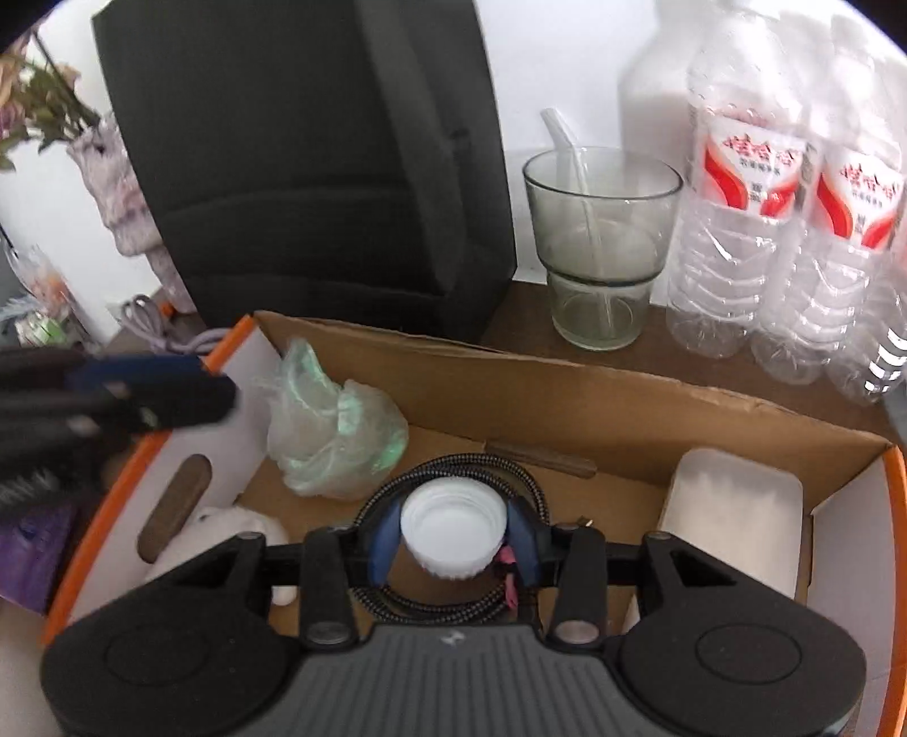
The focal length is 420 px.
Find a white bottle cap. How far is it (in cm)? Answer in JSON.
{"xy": [452, 530], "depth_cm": 12.6}
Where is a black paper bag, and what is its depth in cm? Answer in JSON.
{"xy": [317, 159], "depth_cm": 16.0}
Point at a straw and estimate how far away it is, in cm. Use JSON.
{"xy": [579, 169], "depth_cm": 20.6}
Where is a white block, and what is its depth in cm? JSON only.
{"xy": [732, 515], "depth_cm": 13.1}
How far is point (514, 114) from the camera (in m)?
0.208
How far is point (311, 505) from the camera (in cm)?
20.8
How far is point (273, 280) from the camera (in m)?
0.246
